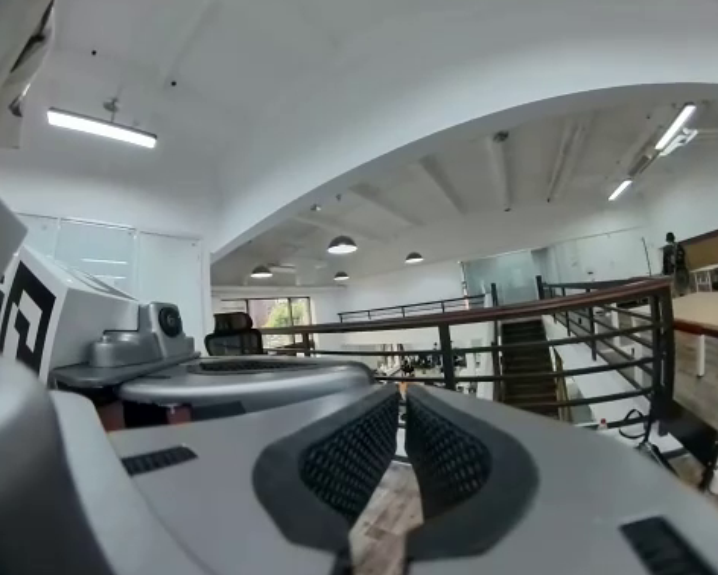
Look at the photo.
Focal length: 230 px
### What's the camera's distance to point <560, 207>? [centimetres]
468.6 cm

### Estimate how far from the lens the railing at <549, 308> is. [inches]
36.6 in

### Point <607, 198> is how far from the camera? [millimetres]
3812 mm

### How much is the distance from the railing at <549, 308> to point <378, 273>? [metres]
6.931 m

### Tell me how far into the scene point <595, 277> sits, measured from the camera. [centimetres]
409.8 cm

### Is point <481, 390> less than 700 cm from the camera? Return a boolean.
true

